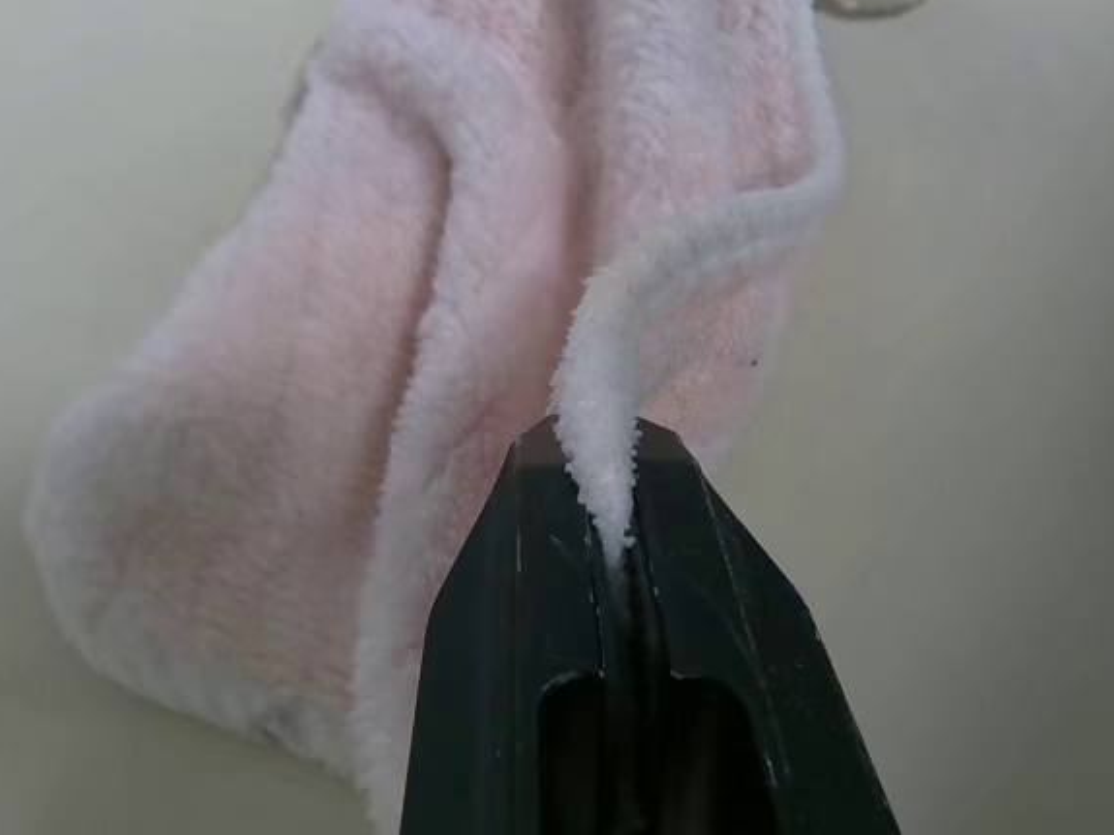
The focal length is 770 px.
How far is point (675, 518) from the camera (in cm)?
6.7
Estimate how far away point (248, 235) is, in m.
0.13
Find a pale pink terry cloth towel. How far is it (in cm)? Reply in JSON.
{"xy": [272, 481], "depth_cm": 10.8}
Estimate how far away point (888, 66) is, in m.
0.17
